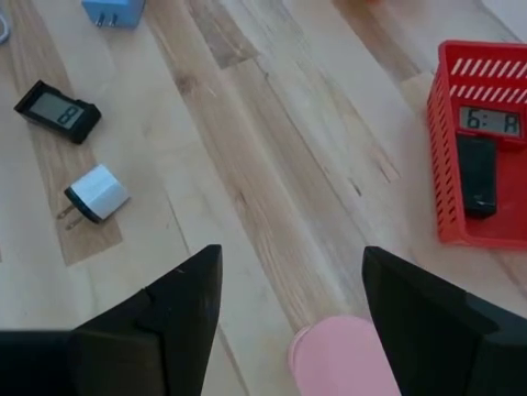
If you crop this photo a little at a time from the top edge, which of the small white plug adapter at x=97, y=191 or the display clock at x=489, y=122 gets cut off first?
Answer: The display clock.
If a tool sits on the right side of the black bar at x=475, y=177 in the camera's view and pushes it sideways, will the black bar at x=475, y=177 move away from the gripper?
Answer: No.
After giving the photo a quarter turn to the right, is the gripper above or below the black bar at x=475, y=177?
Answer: Above.
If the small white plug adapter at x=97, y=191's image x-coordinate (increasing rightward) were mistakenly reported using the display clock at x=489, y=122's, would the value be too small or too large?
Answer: Too large.
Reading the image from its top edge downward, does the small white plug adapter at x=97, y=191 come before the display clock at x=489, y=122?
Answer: No.
